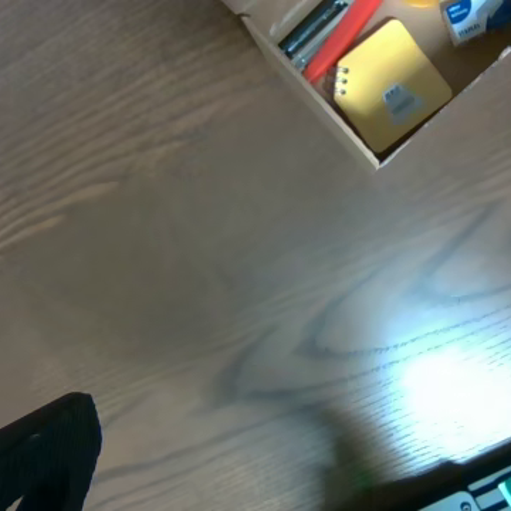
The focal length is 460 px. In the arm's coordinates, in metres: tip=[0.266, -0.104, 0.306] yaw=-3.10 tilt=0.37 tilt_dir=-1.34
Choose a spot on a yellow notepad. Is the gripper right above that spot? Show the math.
Yellow notepad: at (392, 90)
Going straight down, the gripper lands at: (330, 262)
Error right in the image ≈ 0.049 m
Error up in the image ≈ 0.143 m
Image right, in the arm's axes = (cos(yaw), sin(yaw)) = (cos(-3.10), sin(-3.10)) = (-0.999, -0.042)
Image up, in the arm's axes = (-sin(yaw), cos(yaw)) = (0.042, -0.999)
Move = error right · image right + error up · image up = 0.049 · (-0.999, -0.042) + 0.143 · (0.042, -0.999) = (-0.043, -0.145) m
Goal = tip + move = (0.266, -0.104) + (-0.043, -0.145) = (0.223, -0.249) m
Distance to move = √((-0.043)² + (-0.145)²) = 0.151 m
Lined up (within 0.02 m)? 0.151 ≥ 0.02, so no
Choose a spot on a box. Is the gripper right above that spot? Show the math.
Box: at (464, 58)
Going straight down, the gripper lands at: (330, 262)
Error right in the image ≈ 0.108 m
Error up in the image ≈ 0.170 m
Image right, in the arm's axes = (cos(yaw), sin(yaw)) = (cos(-3.10), sin(-3.10)) = (-0.999, -0.042)
Image up, in the arm's axes = (-sin(yaw), cos(yaw)) = (0.042, -0.999)
Move = error right · image right + error up · image up = 0.108 · (-0.999, -0.042) + 0.170 · (0.042, -0.999) = (-0.101, -0.174) m
Goal = tip + move = (0.266, -0.104) + (-0.101, -0.174) = (0.165, -0.278) m
Distance to move = √((-0.101)² + (-0.174)²) = 0.201 m
Lined up (within 0.02 m)? 0.201 ≥ 0.02, so no
